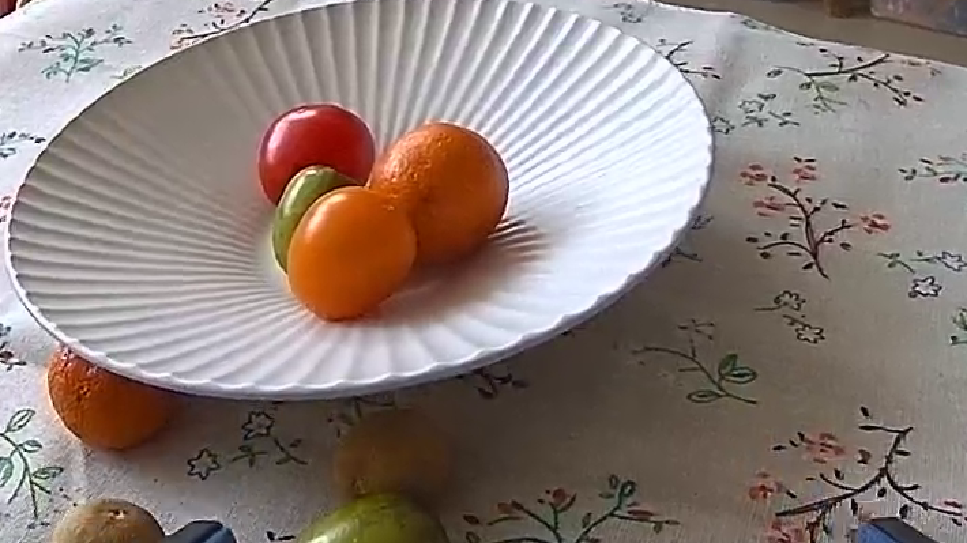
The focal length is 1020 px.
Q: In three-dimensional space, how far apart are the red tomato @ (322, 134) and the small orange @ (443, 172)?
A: The red tomato @ (322, 134) and the small orange @ (443, 172) are 5.4 centimetres apart.
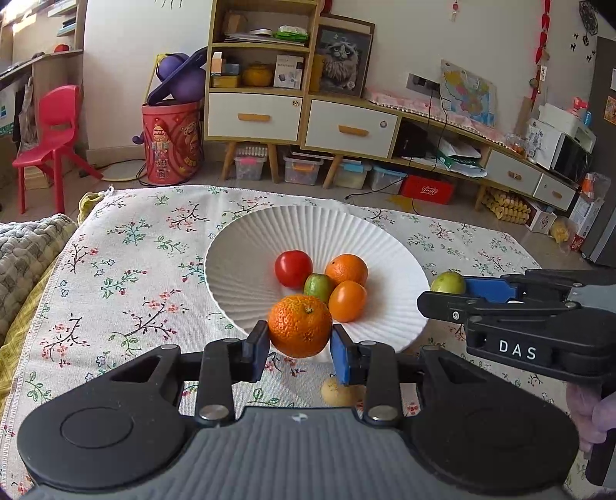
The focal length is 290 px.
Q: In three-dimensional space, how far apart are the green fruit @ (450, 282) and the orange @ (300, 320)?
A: The green fruit @ (450, 282) and the orange @ (300, 320) are 11.3 centimetres apart.
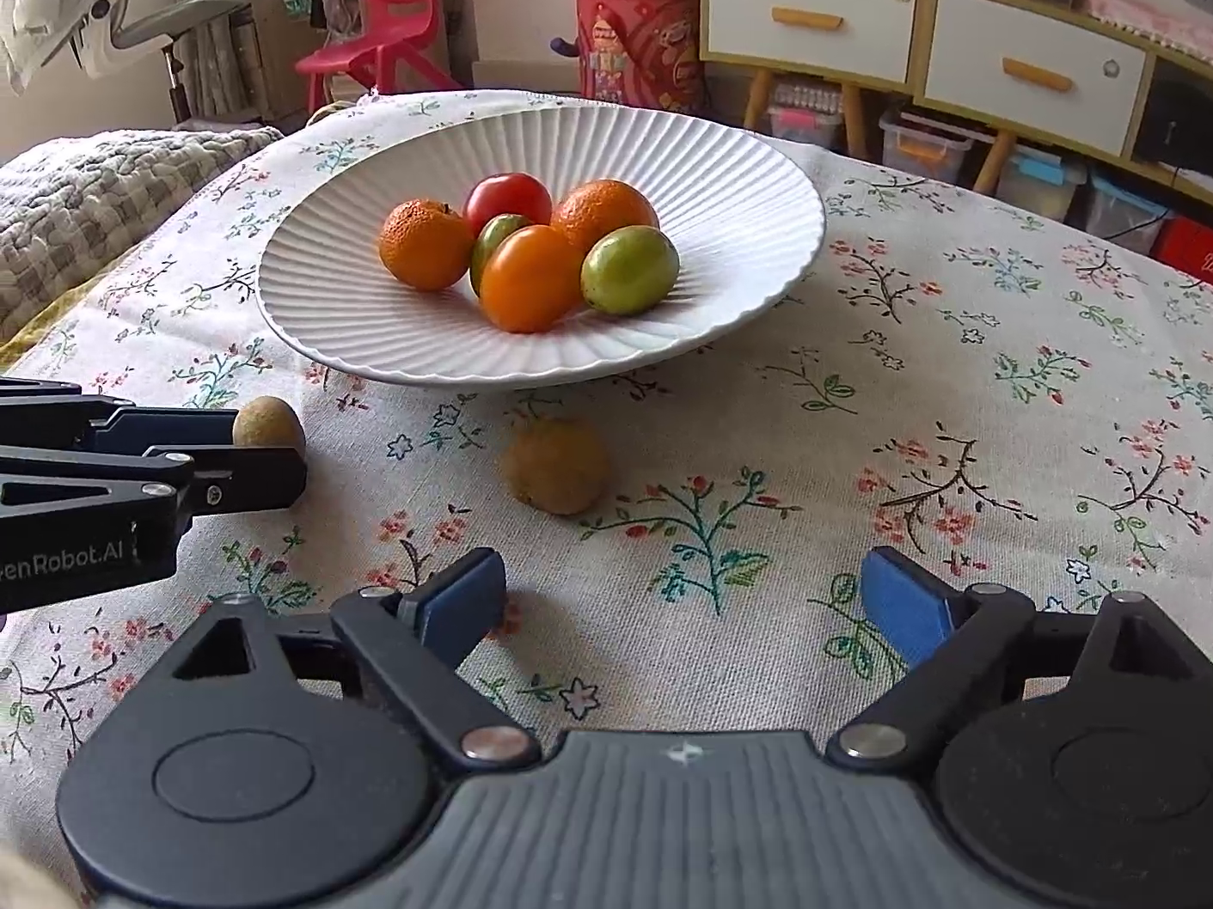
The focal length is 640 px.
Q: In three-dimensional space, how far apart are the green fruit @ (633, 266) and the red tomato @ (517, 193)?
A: The green fruit @ (633, 266) and the red tomato @ (517, 193) are 8.2 centimetres apart.
